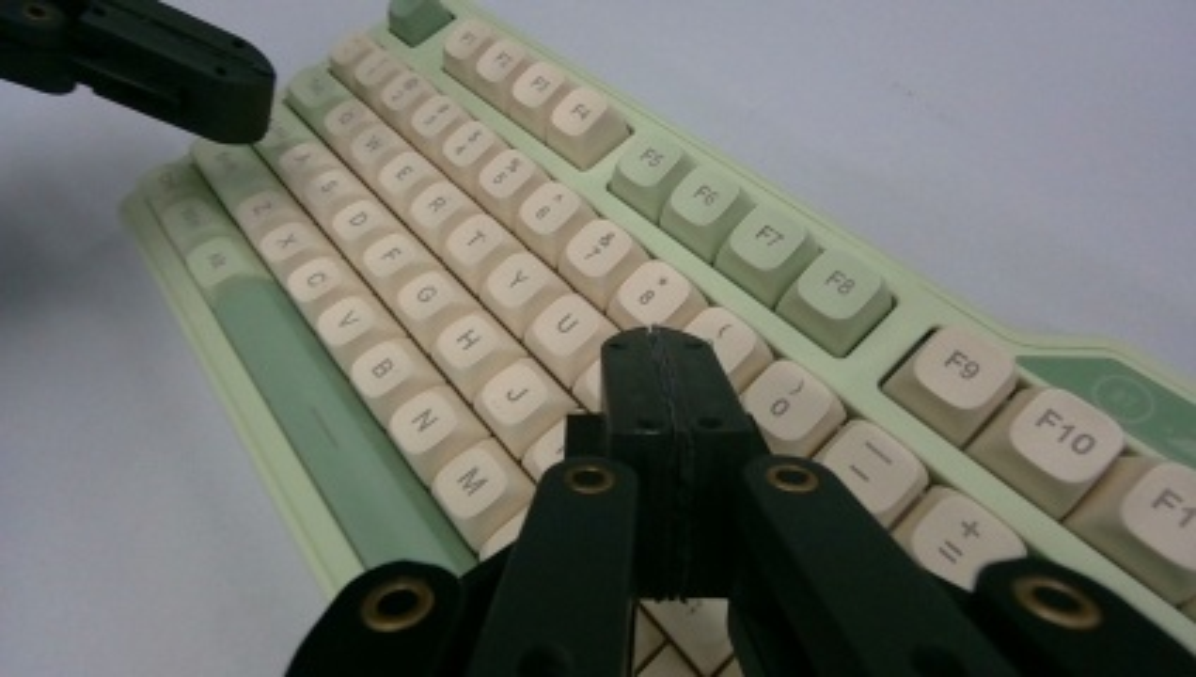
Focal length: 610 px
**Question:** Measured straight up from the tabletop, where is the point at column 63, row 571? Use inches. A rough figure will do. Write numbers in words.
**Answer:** Zero inches.

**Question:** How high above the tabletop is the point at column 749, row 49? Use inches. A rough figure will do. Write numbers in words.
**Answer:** Zero inches.

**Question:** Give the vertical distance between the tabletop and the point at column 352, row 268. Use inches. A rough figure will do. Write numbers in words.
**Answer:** One inch.

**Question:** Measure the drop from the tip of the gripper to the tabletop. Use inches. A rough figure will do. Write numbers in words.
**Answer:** Two inches.

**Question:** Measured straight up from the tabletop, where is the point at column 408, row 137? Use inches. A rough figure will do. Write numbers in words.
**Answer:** One inch.

